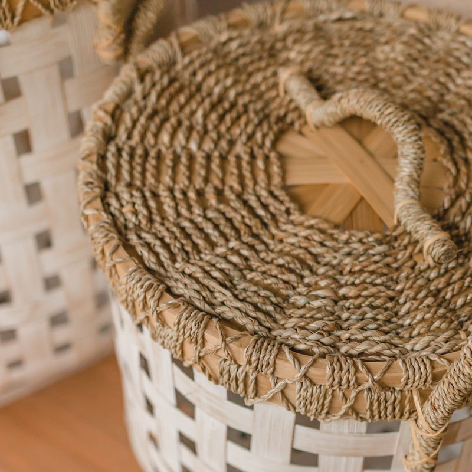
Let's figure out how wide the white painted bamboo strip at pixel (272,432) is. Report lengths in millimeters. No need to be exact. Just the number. 25
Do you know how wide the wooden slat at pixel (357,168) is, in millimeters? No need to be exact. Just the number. 21
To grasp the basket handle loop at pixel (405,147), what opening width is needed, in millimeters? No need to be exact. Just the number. 17
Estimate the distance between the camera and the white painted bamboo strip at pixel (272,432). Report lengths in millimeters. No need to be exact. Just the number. 557
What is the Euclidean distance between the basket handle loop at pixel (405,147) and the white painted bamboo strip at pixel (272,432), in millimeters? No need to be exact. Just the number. 196
